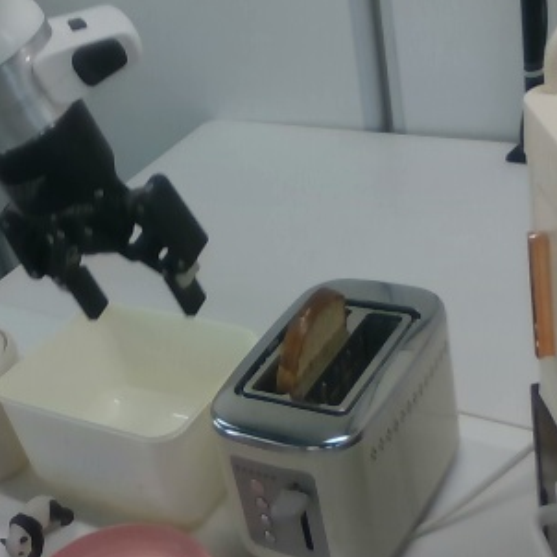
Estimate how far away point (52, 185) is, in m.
0.697
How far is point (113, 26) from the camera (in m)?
0.670
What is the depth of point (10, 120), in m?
0.663
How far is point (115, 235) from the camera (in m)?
0.733
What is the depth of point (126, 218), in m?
0.724
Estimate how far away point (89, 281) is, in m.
0.817
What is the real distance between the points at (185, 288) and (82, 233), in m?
0.078
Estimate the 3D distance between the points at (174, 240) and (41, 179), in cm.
9.2
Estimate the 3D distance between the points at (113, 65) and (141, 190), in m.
0.081
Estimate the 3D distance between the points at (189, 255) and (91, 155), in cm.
8.9
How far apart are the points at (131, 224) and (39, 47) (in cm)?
13.8
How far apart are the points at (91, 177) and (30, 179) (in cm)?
3.8
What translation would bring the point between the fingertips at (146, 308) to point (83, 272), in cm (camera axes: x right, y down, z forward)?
-4.6, -2.7, 1.2
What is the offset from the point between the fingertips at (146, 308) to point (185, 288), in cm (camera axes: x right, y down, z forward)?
2.7, -1.3, -4.8
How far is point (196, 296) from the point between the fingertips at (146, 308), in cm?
5.8
